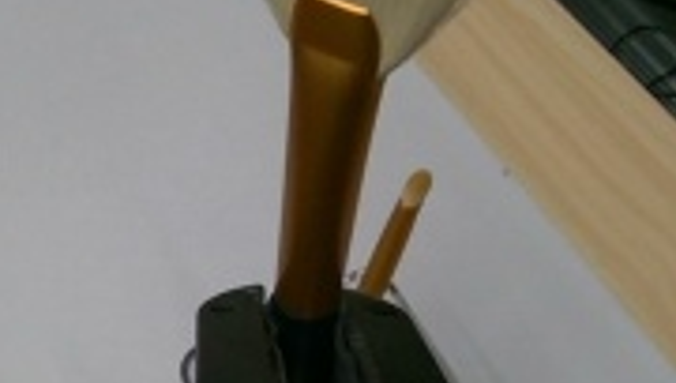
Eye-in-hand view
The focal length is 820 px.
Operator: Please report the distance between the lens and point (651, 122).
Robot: 431 millimeters
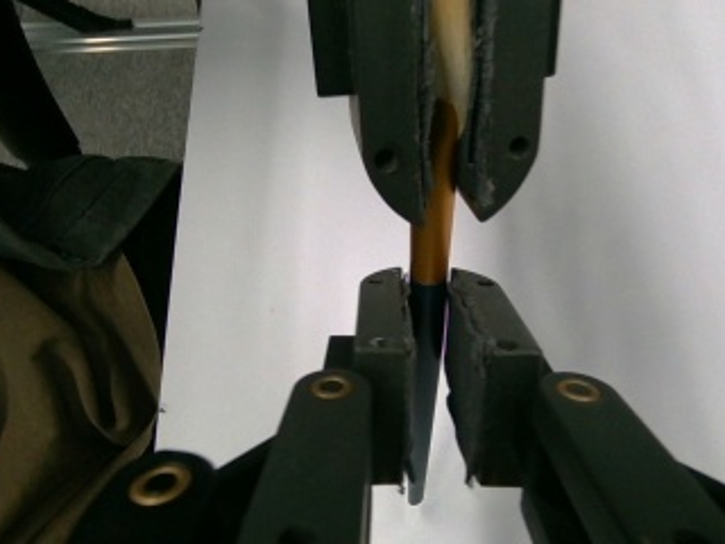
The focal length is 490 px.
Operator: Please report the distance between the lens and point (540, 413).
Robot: 66 millimeters
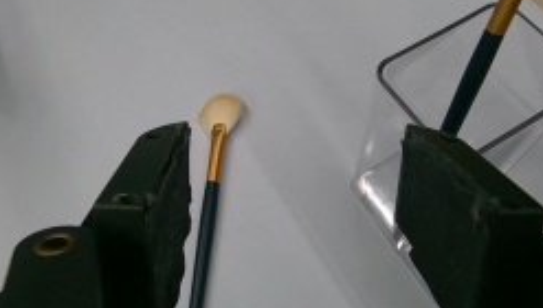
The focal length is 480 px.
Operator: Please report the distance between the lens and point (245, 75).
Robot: 289 millimeters
